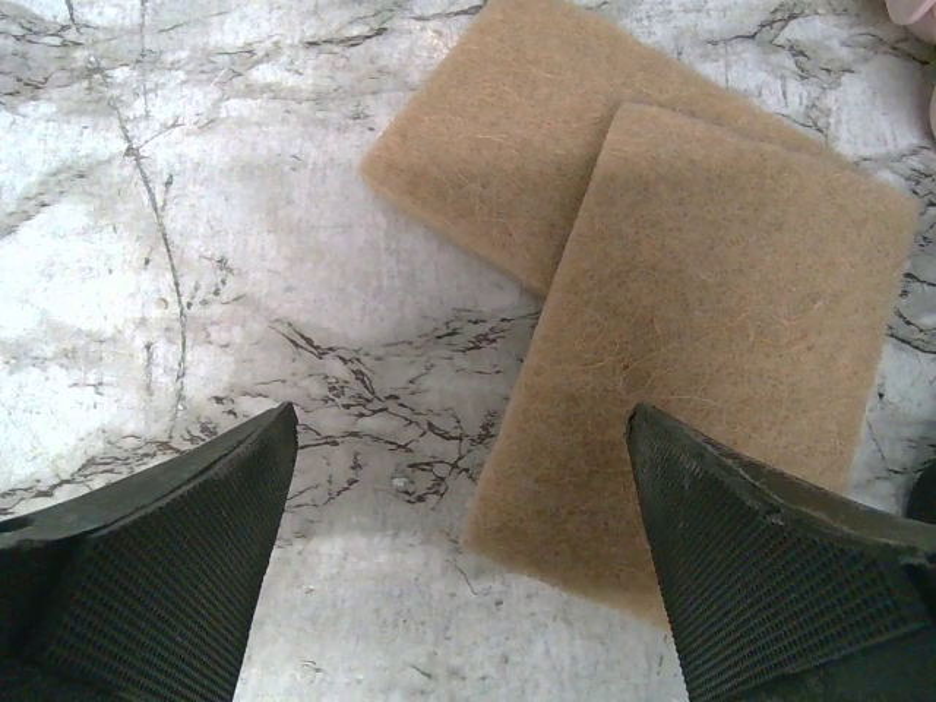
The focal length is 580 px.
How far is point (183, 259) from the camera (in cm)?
19.1
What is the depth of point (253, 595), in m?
0.119
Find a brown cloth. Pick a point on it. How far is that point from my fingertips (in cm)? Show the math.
Where the fingertips would meet: at (449, 424), depth ~ 14.9 cm
Brown cloth: at (720, 274), depth ~ 17.1 cm
Forward = object depth - fingertip depth = 17.1 - 14.9 = 2.2 cm
Right of the fingertips ~ 8.0 cm
Down from the fingertips ~ -4.2 cm
Straight-line distance = sqrt(forward**2 + right**2 + down**2) = sqrt(2.2**2 + 8.0**2 + (-4.2)**2) = 9.3 cm
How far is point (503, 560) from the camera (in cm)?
16.0
